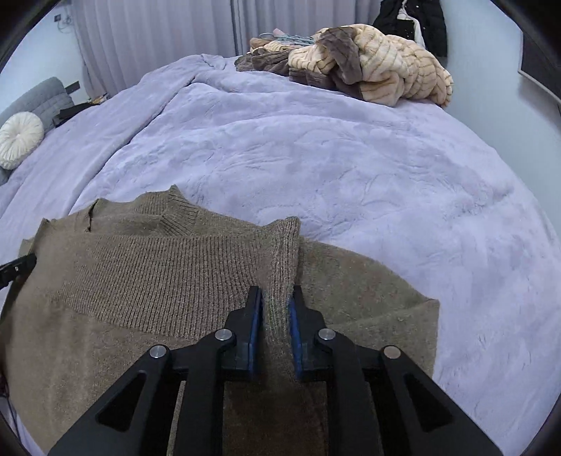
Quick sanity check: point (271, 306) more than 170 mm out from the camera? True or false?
False

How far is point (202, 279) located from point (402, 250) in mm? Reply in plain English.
Straight-line distance, point (202, 279) to point (402, 250): 127 mm.

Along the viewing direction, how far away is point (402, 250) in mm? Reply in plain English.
The estimated depth of point (402, 250) from the camera is 124 mm.

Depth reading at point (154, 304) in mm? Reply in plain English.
The range from the camera to point (154, 304) is 109 mm.

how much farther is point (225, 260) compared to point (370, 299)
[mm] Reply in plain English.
The additional distance from the camera to point (225, 260), beyond point (370, 299), is 21 mm.

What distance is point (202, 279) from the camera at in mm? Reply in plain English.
The camera is separated from point (202, 279) by 119 mm.

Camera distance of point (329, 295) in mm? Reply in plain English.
The depth at point (329, 295) is 108 mm.

